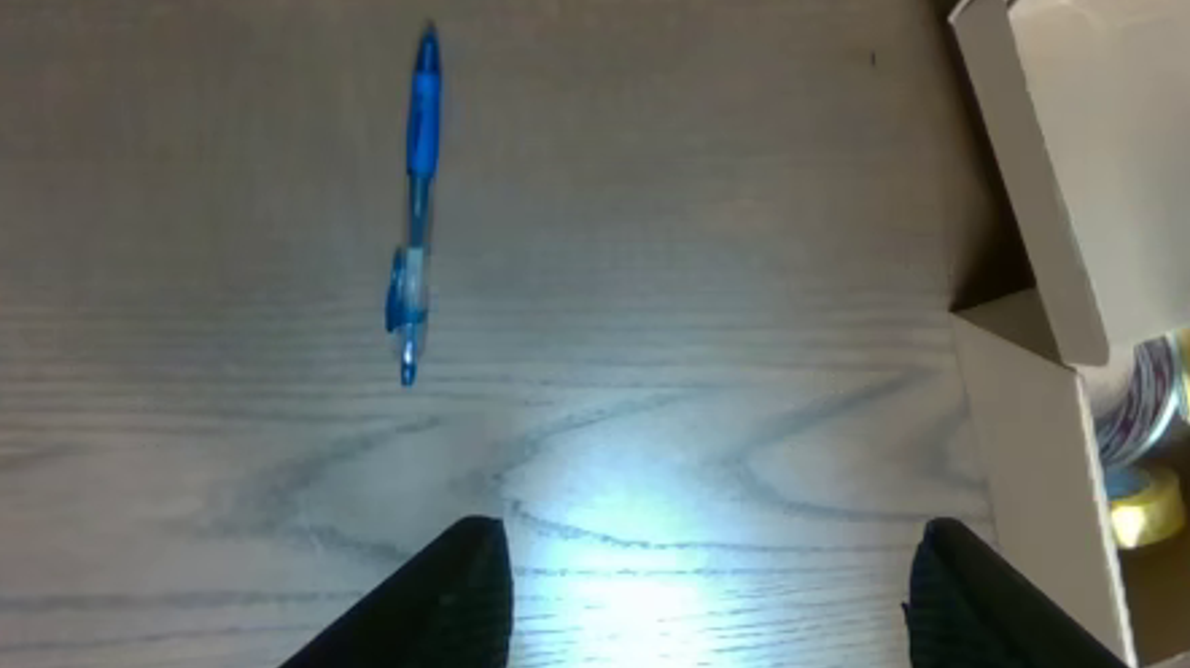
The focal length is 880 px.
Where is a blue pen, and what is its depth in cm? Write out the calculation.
Location: (407, 289)
Edge pixels: (401, 383), (424, 34)
Size in the image = √((424 − 401)² + (383 − 34)²) = 350 px
Real size ≈ 14.4 cm
Depth = focal length × real size / size in the image = 880 × 14.4 / 350 = 36.2 cm
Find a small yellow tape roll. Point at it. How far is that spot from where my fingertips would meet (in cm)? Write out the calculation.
Where the fingertips would meet: pixel (693, 564), depth ≈ 9.5 cm
Small yellow tape roll: pixel (1148, 513), depth ≈ 39.2 cm
Forward = object depth − fingertip depth = 39.2 − 9.5 = 29.7 cm
Right of the fingertips ≈ 20.2 cm
Down from the fingertips ≈ 8.3 cm
Total distance = √(forward² + right² + down²) = √(29.7² + 20.2² + 8.3²) = 36.9 cm
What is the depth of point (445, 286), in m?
0.37
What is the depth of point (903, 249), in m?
0.40
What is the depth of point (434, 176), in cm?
35.9
